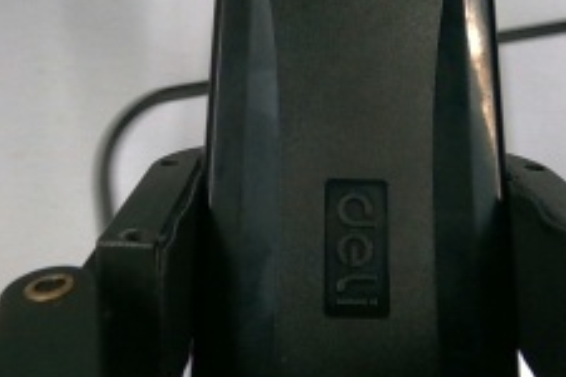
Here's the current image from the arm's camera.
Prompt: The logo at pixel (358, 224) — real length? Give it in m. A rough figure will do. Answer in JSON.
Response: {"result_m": 0.02}

